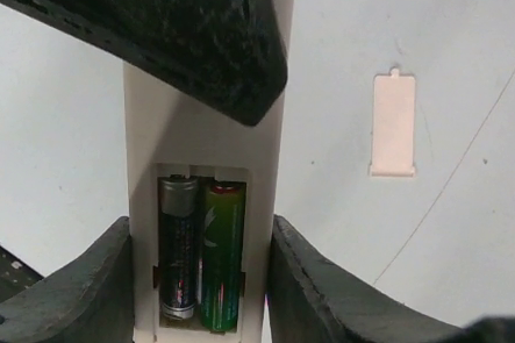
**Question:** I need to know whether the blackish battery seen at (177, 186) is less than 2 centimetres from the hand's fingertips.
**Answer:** no

